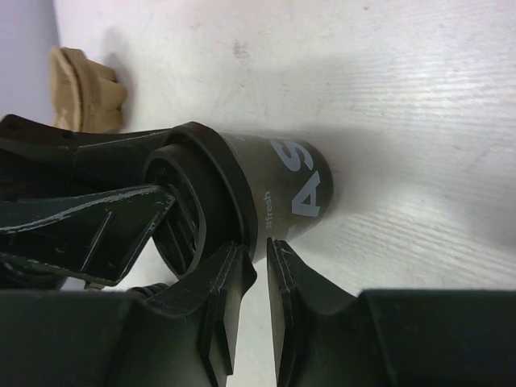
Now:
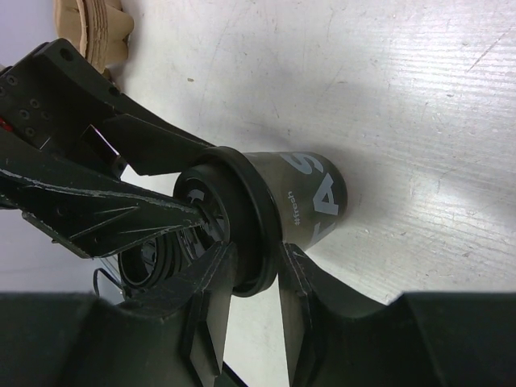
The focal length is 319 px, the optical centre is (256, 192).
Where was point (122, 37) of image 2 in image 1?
[116, 106]
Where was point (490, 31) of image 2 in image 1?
[481, 133]
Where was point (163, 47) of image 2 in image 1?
[155, 117]
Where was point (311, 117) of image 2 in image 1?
hidden
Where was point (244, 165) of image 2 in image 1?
moved
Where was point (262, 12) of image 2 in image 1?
[250, 93]
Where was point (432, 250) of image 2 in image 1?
hidden
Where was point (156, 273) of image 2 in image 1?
hidden
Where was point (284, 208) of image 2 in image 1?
moved
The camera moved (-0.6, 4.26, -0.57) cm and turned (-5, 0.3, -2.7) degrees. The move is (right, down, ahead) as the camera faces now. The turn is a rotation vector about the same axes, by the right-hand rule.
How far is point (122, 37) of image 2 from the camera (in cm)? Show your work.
In image 1: (116, 106)
Lens distortion: small
Corrected for the turn = (116, 106) rotated by (5, -0.3, 2.7) degrees = (115, 68)
Parallax in y = 68 - 37 = 31 px
Pixels from centre = 68 - 192 = -124 px
Depth = (focal length * move down - pixels from centre * move ahead) / parallax = (319 * 4.26 - (-124) * (-0.57)) / 31 = (1358.94 - 70.68) / 31 = 1288.26 / 31 = 41.6 cm
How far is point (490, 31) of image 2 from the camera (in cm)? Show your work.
In image 1: (481, 133)
Lens distortion: small
Corrected for the turn = (481, 133) rotated by (5, -0.3, 2.7) degrees = (486, 115)
Parallax in y = 115 - 31 = 84 px
Pixels from centre = 115 - 192 = -77 px
Depth = (focal length * move down - pixels from centre * move ahead) / parallax = (319 * 4.26 - (-77) * (-0.57)) / 84 = (1358.94 - 43.89) / 84 = 1315.05 / 84 = 15.7 cm
